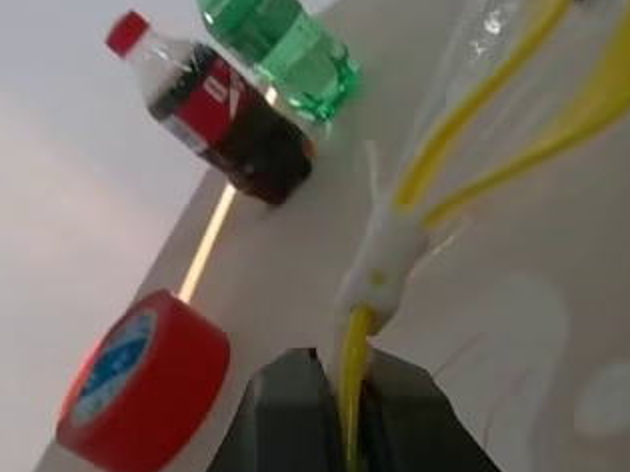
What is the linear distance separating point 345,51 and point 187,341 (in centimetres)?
25.4

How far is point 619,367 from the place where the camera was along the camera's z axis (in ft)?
0.717

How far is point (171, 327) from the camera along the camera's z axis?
1.417ft

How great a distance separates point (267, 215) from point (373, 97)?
106 mm

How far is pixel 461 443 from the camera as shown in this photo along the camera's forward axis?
0.073m

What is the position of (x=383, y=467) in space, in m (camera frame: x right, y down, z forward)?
(0.006, 0.021, 0.069)

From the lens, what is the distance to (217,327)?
18.34 inches

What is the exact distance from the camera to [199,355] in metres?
0.430

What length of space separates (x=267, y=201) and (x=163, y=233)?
372 millimetres

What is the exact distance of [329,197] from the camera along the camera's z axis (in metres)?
0.481

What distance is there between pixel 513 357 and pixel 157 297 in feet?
0.866

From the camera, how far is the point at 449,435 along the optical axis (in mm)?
74

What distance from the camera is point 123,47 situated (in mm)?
495

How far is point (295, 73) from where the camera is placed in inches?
21.79

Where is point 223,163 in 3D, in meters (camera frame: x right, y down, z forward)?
(-0.061, -0.047, 0.519)

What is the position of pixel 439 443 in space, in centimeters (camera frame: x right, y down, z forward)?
(1.1, 1.9, 7.2)
